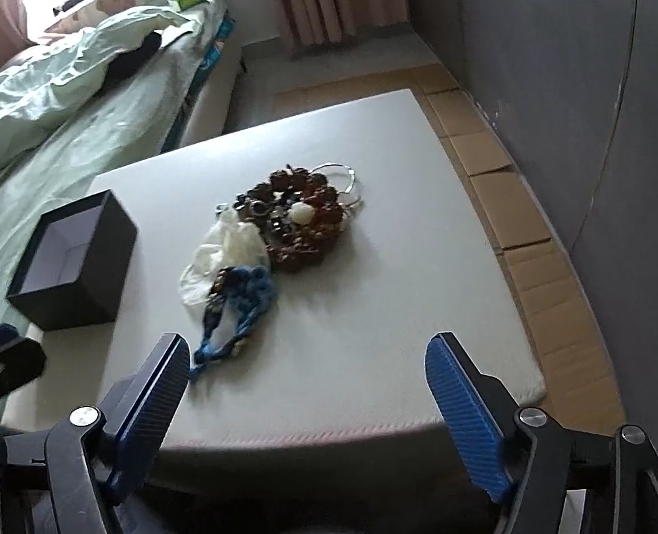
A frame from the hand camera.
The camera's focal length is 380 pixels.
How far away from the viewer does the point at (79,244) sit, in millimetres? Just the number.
359

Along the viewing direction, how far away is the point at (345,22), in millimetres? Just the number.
1430

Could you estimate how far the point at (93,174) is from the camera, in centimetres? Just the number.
47.6

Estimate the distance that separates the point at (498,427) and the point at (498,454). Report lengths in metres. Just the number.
0.006

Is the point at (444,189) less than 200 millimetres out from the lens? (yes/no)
No.

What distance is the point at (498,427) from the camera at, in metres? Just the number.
0.072

